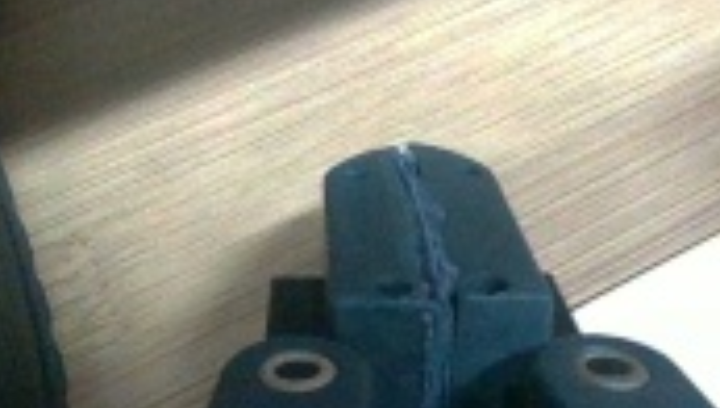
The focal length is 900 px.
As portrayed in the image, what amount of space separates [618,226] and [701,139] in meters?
0.019

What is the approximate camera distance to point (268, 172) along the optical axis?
12.3 cm

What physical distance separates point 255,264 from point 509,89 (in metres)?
0.044

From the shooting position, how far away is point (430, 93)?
12.9 cm

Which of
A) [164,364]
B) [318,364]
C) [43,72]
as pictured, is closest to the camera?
[318,364]

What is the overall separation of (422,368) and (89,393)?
5.0 centimetres

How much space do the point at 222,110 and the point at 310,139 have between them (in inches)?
0.55

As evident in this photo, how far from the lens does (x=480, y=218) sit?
83 millimetres

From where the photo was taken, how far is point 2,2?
0.464ft

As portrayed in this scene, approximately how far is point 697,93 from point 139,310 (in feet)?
0.266

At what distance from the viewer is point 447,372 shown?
0.075 metres

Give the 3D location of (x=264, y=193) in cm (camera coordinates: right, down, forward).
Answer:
(-1.3, -0.1, 12.1)

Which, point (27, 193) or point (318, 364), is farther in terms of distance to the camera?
point (27, 193)

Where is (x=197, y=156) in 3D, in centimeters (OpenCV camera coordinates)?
(-2.3, -0.7, 12.4)

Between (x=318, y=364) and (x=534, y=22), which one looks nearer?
(x=318, y=364)

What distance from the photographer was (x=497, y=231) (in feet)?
0.268

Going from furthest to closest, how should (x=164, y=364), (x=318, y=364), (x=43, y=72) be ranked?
(x=43, y=72) → (x=164, y=364) → (x=318, y=364)

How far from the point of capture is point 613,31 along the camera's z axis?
0.134 metres

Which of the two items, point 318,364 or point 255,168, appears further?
point 255,168

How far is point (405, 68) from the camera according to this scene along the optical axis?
13.1 cm

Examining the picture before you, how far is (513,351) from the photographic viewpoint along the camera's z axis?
0.246ft

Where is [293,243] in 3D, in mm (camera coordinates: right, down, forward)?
(-9, 5, 116)
